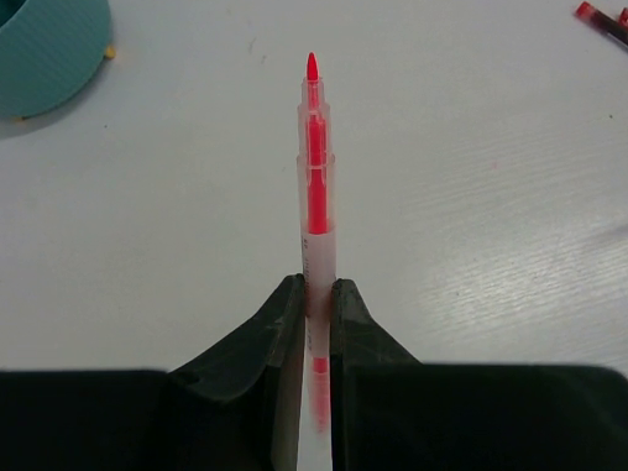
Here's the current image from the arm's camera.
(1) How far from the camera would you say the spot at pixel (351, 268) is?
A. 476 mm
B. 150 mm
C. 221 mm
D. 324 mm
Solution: D. 324 mm
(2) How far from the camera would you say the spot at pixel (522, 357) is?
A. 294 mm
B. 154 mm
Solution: A. 294 mm
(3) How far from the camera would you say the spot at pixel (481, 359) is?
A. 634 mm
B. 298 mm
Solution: B. 298 mm
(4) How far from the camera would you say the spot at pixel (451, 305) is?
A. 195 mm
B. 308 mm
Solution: B. 308 mm
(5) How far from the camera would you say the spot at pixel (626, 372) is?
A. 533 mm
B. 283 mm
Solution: B. 283 mm
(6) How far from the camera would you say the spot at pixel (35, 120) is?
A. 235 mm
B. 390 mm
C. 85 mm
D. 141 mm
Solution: B. 390 mm
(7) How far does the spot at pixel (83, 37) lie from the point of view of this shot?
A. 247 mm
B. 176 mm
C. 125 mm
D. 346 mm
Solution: D. 346 mm
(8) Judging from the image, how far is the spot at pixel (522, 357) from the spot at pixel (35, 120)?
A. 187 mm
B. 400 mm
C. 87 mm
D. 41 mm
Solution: B. 400 mm
